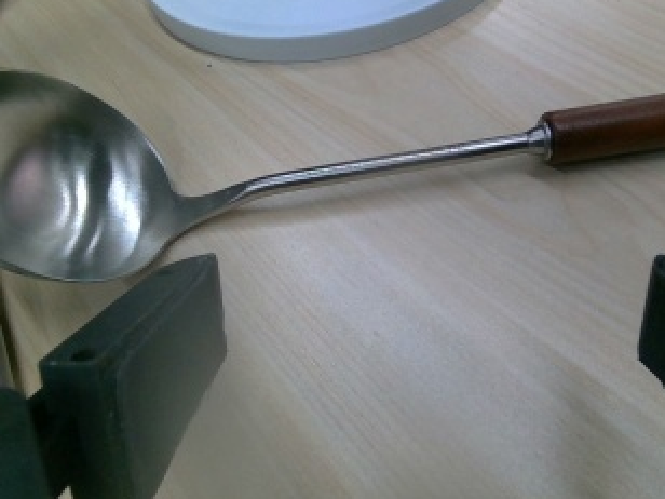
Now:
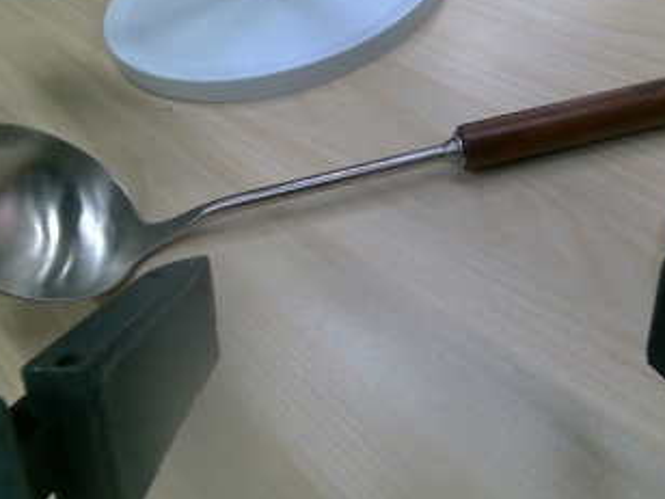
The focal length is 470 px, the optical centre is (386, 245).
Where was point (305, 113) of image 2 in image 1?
[362, 82]
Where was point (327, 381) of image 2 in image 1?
[384, 398]
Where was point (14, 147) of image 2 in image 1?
[40, 100]
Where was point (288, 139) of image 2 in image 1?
[342, 110]
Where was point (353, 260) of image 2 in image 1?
[416, 258]
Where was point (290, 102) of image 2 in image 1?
[345, 68]
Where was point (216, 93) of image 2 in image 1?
[263, 52]
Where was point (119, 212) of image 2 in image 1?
[153, 182]
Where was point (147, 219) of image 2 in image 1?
[184, 191]
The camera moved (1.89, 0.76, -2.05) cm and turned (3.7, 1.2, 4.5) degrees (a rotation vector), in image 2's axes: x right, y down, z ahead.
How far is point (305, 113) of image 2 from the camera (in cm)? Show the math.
Same point in image 1: (362, 82)
Lens distortion: small
With the camera's turn undone = (362, 82) rotated by (-3.7, -1.2, -4.5) degrees = (341, 118)
Parallax in x = 341 - 305 = 36 px
Pixels from centre = 341 - 386 = -45 px
Depth = (focal length * move right - pixels from centre * move ahead) / parallax = (470 * 1.89 - (-45) * (-2.05)) / 36 = (888.3 - 92.25) / 36 = 796.05 / 36 = 22.1 cm
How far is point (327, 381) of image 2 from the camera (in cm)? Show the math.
Same point in image 1: (384, 398)
Lens distortion: small
With the camera's turn undone = (384, 398) rotated by (-3.7, -1.2, -4.5) degrees = (388, 432)
Parallax in x = 388 - 327 = 61 px
Pixels from centre = 388 - 386 = 2 px
Depth = (focal length * move right - pixels from centre * move ahead) / parallax = (470 * 1.89 - 2 * (-2.05)) / 61 = (888.3 - (-4.1)) / 61 = 892.4 / 61 = 14.6 cm
